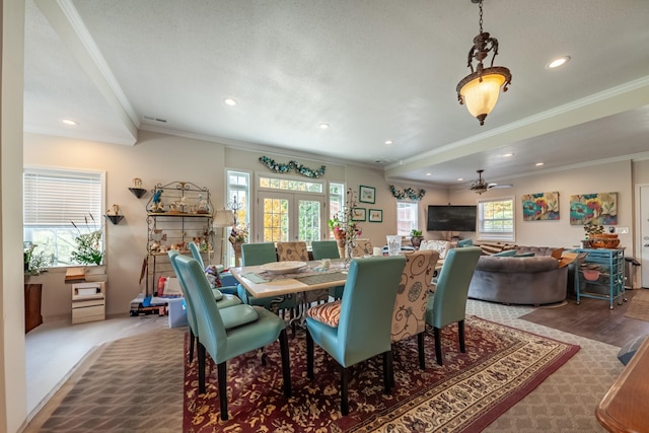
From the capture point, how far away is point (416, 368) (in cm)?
203

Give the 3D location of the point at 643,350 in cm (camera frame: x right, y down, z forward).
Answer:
(96, 40, 73)

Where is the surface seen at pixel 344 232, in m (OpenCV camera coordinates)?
(0.22, 0.18, 2.75)

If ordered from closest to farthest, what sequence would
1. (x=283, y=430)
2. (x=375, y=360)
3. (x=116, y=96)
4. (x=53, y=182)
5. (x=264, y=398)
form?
(x=283, y=430) → (x=264, y=398) → (x=375, y=360) → (x=116, y=96) → (x=53, y=182)

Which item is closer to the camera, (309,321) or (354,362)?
(354,362)

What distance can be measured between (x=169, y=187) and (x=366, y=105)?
317 cm

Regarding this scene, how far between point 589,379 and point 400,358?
1393 millimetres

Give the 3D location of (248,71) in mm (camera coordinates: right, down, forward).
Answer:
(-727, -1396, 2332)

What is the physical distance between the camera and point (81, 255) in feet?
10.8

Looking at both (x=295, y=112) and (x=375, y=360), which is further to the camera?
(x=295, y=112)

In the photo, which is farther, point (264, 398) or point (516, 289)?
point (516, 289)

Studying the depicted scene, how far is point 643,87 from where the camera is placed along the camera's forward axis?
7.84 feet

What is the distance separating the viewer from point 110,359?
2217 mm

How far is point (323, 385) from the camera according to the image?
1.80 meters

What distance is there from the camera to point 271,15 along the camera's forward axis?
67.3 inches

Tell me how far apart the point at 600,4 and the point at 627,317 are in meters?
3.71

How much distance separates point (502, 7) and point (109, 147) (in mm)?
4651

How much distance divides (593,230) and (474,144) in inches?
102

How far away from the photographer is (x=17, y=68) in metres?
1.36

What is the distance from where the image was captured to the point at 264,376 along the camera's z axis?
1934mm

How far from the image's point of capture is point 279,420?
1.49 meters

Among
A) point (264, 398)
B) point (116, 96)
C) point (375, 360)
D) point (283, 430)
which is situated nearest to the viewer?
point (283, 430)

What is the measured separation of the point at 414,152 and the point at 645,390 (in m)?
4.84
